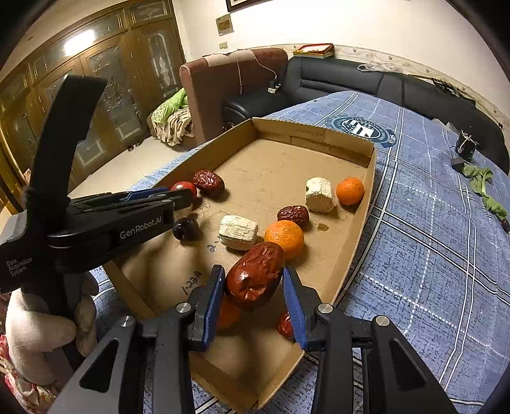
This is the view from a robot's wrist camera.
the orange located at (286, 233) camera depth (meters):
0.15
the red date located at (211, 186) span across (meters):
0.03
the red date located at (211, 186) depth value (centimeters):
21
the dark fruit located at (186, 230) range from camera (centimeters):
18
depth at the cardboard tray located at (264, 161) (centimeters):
26
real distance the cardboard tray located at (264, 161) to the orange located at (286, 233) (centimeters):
15
